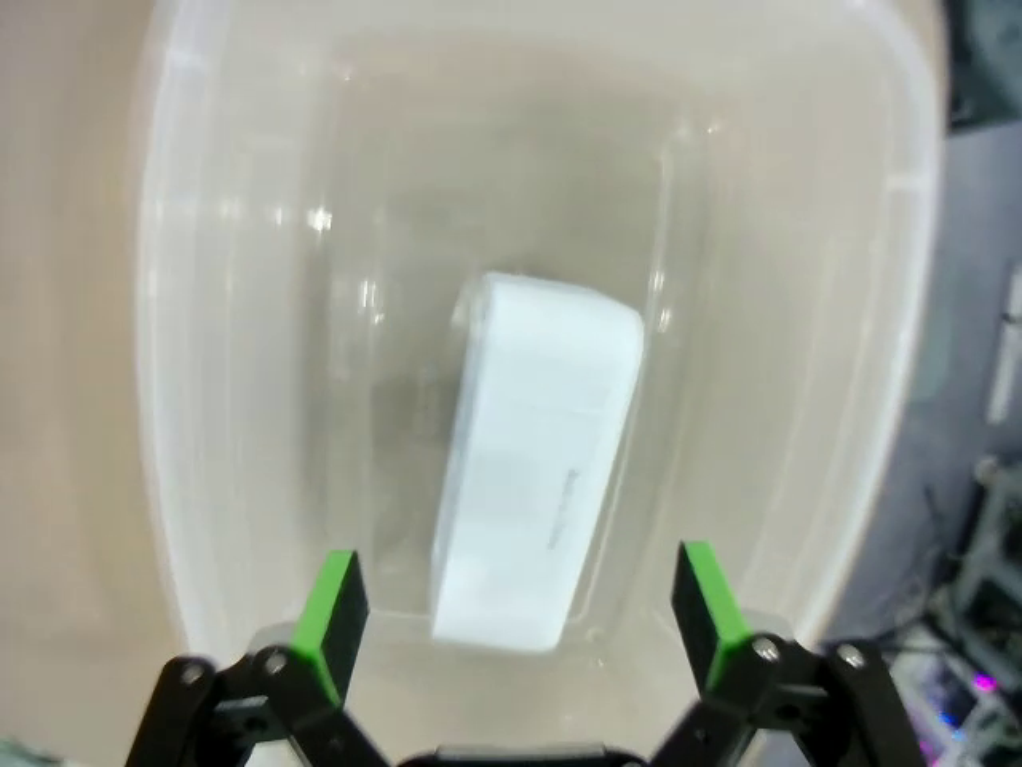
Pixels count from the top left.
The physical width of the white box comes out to 1.9 inches.
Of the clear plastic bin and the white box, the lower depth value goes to the white box.
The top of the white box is 3.0 inches above the work surface.
